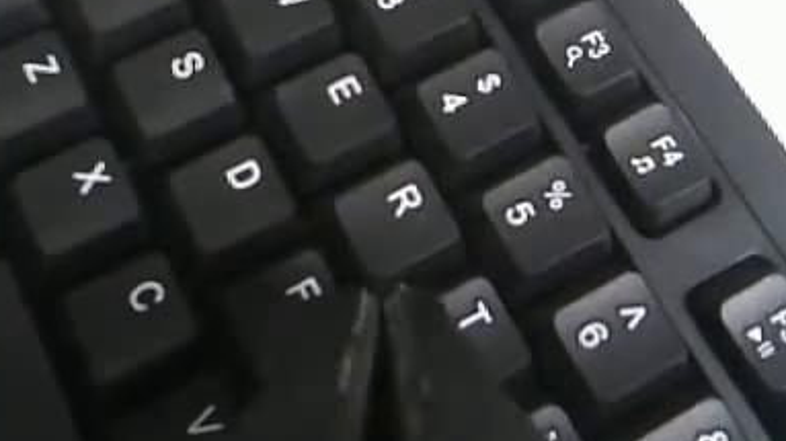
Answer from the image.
you're the gripper. is the keyboard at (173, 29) less than 3 cm from your fingertips? True or false? Answer: false
